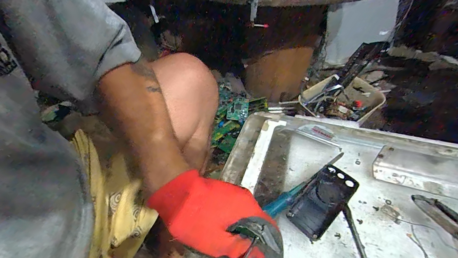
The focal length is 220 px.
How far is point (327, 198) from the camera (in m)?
0.335
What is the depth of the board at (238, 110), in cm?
90.2
